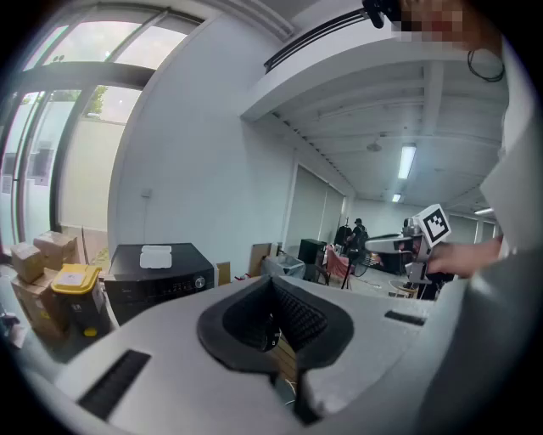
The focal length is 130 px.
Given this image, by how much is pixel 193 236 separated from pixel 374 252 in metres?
1.586

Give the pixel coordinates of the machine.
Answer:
[156, 279]

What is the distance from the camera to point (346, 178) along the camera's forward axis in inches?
164.35

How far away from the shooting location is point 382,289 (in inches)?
99.93

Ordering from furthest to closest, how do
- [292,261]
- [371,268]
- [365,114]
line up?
[371,268] > [292,261] > [365,114]

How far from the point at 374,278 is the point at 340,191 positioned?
335.5 cm

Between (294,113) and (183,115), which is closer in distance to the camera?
(183,115)

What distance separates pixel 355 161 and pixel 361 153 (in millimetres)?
450

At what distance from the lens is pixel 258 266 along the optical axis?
6.666 feet

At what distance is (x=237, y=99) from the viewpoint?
4.593ft

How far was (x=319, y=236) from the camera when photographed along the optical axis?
3.842m

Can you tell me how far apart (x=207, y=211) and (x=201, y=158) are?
621 millimetres

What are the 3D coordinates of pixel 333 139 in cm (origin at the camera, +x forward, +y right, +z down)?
(208.6, 117.9, -141.5)

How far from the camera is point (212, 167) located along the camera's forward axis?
4.541ft

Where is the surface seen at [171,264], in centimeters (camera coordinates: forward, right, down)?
(59.3, -56.5, 28.5)

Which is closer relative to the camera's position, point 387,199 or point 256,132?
point 256,132

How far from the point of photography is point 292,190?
2.380 meters

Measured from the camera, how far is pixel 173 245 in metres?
0.901
